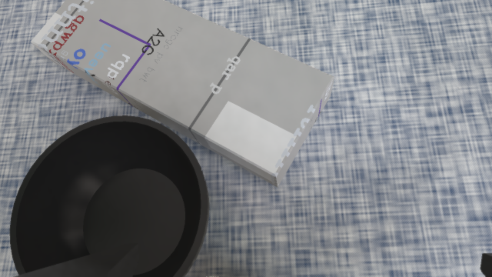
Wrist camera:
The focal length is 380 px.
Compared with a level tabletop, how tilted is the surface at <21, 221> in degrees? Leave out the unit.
85
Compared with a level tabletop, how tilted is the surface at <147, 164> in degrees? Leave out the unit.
47
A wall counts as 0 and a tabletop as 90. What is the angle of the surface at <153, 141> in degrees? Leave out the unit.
24
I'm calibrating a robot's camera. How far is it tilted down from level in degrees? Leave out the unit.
69
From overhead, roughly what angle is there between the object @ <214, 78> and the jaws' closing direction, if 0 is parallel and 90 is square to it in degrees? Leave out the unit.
30
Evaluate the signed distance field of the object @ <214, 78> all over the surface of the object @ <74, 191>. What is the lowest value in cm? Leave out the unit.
0.9
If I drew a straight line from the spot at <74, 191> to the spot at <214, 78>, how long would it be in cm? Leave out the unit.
8.3
